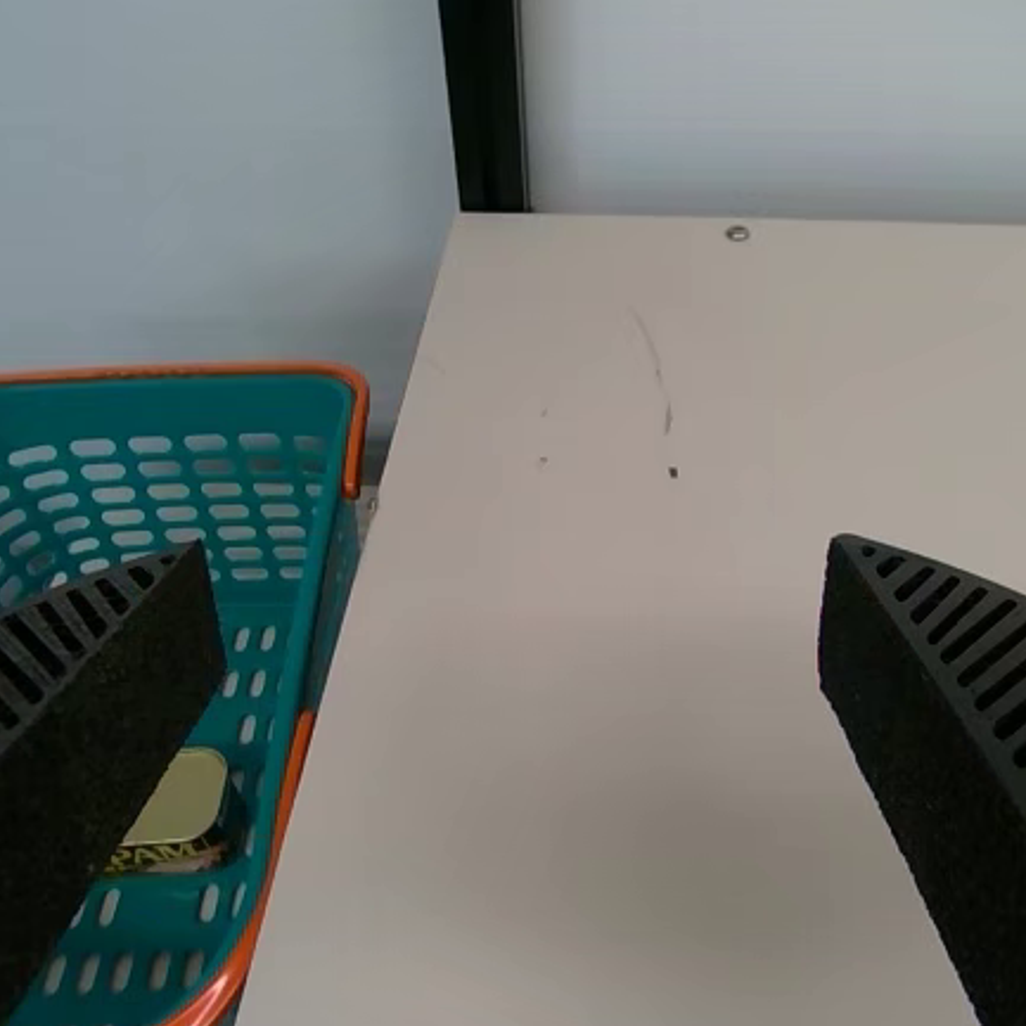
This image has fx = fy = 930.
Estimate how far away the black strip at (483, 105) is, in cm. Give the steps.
Actual span ~ 4.0 cm
Edge pixels: (448, 108), (519, 104)
Apparent span = sqrt((519 - 448)**2 + (108 - 104)**2) = 71 px
Distance = focal length * actual span / apparent span = 930 * 4.0 / 71 = 52.4 cm
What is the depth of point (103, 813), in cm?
10.2
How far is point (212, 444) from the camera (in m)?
0.57
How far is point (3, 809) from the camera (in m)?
0.09
